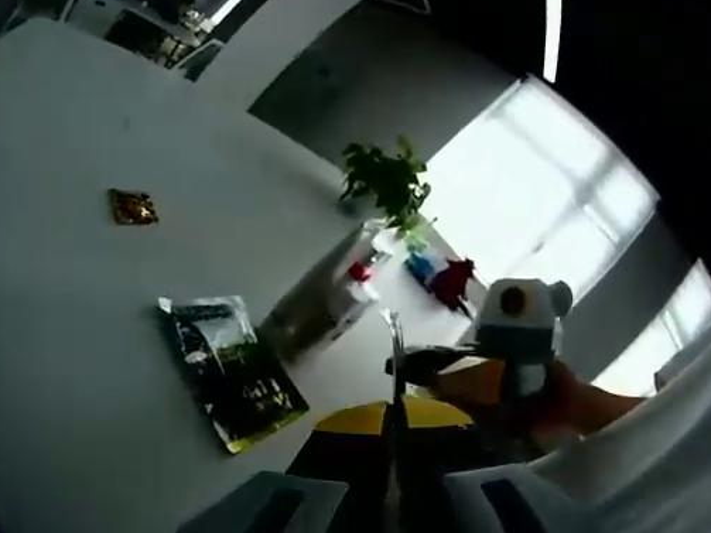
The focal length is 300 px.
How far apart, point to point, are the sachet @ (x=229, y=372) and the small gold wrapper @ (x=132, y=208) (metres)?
0.236 m

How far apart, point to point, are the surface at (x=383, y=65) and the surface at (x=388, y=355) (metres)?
3.236 m

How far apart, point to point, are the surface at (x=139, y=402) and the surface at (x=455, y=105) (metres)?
3.019 m

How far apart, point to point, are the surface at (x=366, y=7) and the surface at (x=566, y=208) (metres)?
3.493 m

